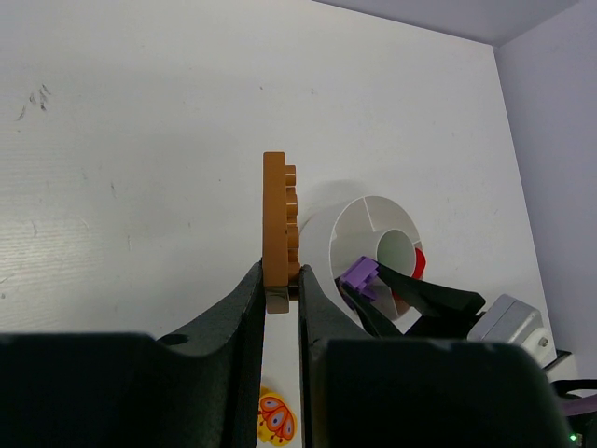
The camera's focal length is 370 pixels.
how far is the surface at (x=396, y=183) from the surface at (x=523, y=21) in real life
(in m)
0.475 m

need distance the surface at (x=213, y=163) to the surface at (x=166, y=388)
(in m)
0.404 m

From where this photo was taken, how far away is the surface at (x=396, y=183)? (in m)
0.587 m

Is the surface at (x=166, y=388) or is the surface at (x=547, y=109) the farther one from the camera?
The surface at (x=547, y=109)

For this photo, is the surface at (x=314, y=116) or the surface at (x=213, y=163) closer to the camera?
The surface at (x=213, y=163)

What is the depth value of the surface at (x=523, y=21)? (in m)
0.728 m

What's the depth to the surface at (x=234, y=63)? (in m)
0.461 m

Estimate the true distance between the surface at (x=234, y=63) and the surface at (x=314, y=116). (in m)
0.129 m

